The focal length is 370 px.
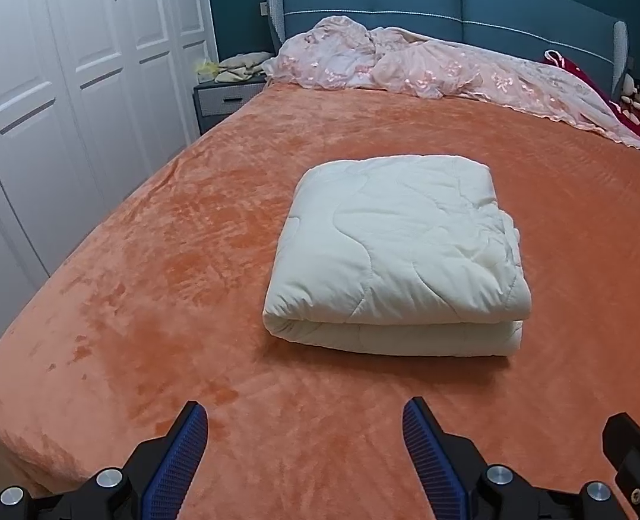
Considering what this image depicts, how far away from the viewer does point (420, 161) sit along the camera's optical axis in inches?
18.15

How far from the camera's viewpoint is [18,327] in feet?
1.343

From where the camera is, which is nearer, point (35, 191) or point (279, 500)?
point (279, 500)

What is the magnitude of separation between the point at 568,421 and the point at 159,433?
16.22 inches

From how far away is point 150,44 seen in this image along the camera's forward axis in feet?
4.658

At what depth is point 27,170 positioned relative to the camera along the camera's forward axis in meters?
0.907

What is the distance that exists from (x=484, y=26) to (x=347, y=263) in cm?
184.1

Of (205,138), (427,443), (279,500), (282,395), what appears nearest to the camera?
(427,443)

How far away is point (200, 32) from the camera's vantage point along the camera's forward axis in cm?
182.6

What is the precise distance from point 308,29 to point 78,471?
6.519ft

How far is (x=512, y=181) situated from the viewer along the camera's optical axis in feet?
2.300

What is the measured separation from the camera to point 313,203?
0.430 m

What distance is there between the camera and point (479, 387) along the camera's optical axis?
1.079 ft

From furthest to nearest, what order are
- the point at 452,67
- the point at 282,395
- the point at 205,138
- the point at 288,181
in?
the point at 452,67
the point at 205,138
the point at 288,181
the point at 282,395

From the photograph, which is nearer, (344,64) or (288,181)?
(288,181)

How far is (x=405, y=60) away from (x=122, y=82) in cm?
119.5

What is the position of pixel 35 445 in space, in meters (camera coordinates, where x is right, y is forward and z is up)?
(-0.310, 0.267, -0.190)

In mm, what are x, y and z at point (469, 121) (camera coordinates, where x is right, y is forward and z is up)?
(470, 1034, 447)

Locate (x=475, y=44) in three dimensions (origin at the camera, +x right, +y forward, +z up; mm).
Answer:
(792, 1507, 1122)

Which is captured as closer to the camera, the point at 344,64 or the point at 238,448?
the point at 238,448

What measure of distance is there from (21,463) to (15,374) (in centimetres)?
12.4

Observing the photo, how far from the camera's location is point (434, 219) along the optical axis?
1.178 ft

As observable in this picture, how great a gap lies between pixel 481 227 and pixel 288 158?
53.8 centimetres
